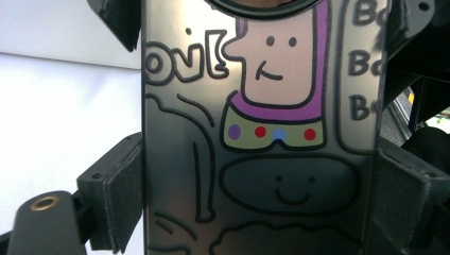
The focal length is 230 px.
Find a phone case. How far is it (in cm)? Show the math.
Pixel: (263, 77)
Endpoints: (143, 127), (378, 127)
Span in the image = 378 − 143 = 235 px
Real span ≈ 7.6 cm
Depth = focal length × real span ÷ span in the image = 230 × 7.6 ÷ 235 = 7.4 cm
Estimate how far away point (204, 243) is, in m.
0.081
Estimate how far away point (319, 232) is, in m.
0.078
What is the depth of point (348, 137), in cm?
7.3
